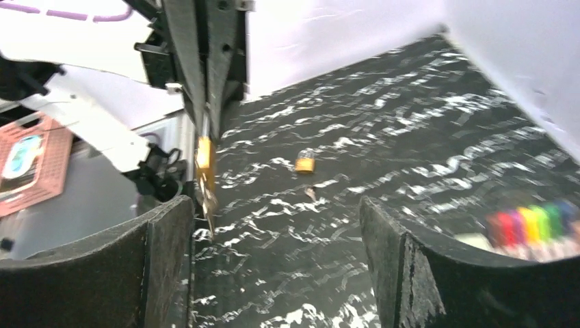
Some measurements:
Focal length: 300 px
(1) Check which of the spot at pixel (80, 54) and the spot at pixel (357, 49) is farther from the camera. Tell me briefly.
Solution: It's the spot at pixel (357, 49).
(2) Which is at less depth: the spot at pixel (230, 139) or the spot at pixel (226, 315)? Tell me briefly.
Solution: The spot at pixel (226, 315) is in front.
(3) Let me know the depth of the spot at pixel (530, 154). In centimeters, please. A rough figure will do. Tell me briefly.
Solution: Somewhere near 52 centimeters.
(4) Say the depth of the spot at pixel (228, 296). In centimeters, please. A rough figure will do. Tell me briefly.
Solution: Somewhere near 52 centimeters.
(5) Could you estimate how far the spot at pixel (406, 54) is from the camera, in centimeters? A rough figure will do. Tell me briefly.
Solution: Close to 77 centimeters.
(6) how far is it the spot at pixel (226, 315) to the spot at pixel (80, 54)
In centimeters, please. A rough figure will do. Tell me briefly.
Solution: Approximately 44 centimeters.
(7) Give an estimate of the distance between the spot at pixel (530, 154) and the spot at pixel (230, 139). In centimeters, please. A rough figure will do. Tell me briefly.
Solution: About 63 centimeters apart.
